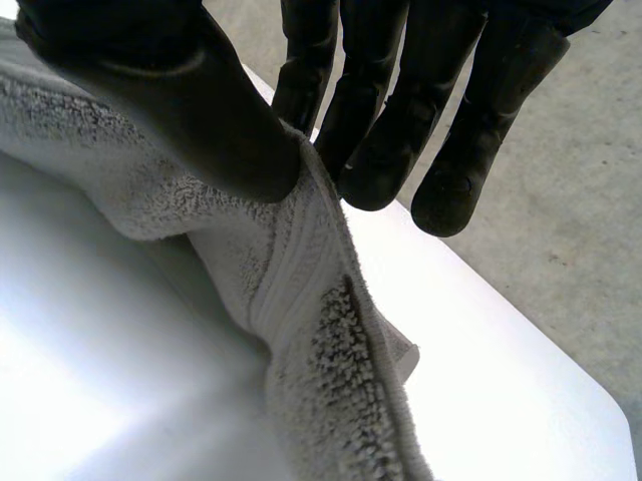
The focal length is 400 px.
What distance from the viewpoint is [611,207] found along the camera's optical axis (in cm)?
59.3

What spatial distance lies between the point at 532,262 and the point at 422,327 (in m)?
0.275

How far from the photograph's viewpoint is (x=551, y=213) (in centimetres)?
63.9

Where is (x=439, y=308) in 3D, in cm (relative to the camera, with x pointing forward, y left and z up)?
(57.9, -17.9, -10.4)

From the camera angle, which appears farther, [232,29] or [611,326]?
[232,29]

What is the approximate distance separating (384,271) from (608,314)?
1.213 ft

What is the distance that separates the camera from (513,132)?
2.127ft

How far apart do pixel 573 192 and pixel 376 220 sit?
31.0 cm

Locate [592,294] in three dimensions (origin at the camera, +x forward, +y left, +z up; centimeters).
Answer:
(62.6, -44.0, -9.1)

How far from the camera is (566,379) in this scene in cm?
60.5

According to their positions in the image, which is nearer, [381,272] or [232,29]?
[381,272]

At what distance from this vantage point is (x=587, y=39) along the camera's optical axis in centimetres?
57.3

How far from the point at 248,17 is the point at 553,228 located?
782mm

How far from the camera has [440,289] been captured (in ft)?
2.027

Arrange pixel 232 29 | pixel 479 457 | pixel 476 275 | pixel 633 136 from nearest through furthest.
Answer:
pixel 479 457 → pixel 633 136 → pixel 476 275 → pixel 232 29

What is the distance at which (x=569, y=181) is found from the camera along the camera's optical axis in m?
0.617

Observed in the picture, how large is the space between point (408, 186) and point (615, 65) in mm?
354

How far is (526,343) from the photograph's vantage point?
62.3cm

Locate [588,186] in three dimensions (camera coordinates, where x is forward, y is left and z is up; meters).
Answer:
(0.605, -0.418, 0.078)

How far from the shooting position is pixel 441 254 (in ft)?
2.297

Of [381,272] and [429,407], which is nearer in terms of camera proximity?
[429,407]

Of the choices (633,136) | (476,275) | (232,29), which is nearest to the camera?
(633,136)
